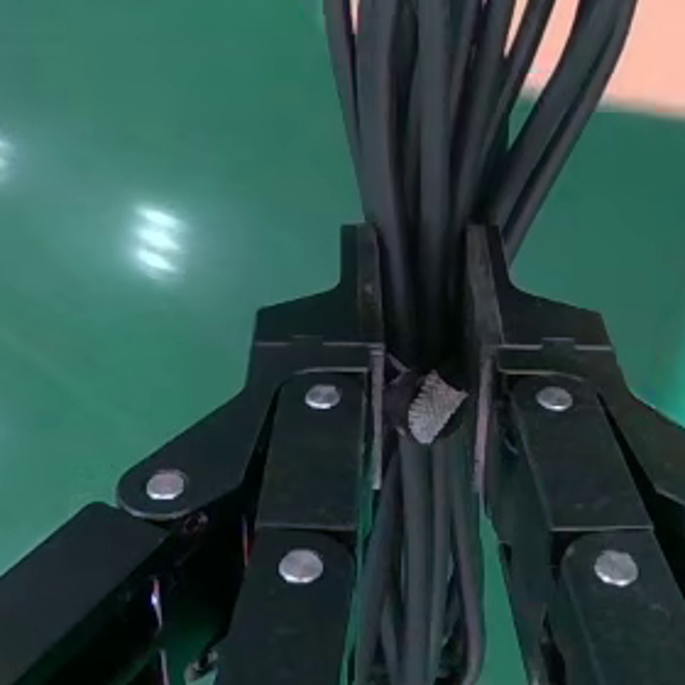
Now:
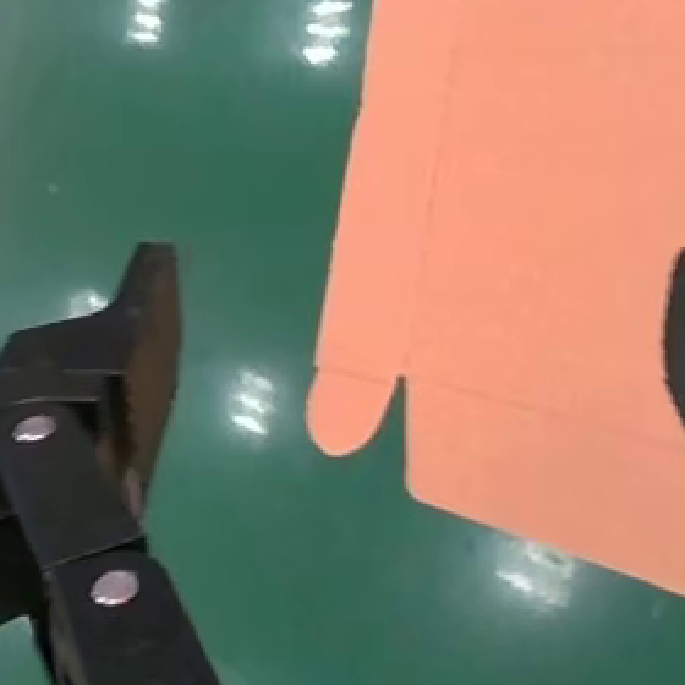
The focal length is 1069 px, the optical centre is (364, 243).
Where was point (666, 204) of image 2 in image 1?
out of view
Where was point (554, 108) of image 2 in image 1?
out of view
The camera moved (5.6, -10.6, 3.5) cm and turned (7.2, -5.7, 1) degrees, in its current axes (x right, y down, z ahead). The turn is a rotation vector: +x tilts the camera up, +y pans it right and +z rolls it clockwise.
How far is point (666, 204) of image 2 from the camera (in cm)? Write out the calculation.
Match in image 1: out of view, so can't triangulate
Depth ~ 37.7 cm
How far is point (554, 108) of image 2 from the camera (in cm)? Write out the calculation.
Match in image 1: out of view, so can't triangulate
Depth ~ 42.1 cm
